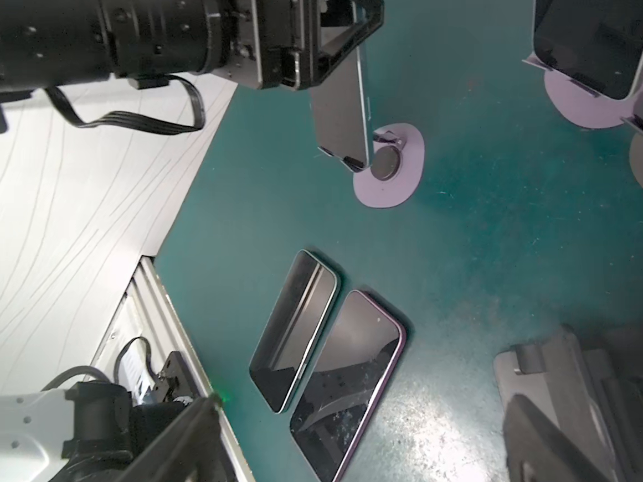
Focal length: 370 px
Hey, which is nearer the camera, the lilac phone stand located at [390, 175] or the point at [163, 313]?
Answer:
the lilac phone stand located at [390, 175]
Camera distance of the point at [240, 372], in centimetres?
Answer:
46.0 cm
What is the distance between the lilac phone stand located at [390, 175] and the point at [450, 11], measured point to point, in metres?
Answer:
0.167 m
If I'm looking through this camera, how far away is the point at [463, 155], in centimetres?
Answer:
30.8 cm
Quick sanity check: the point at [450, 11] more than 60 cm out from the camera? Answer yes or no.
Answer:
no
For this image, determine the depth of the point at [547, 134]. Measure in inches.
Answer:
10.3 in
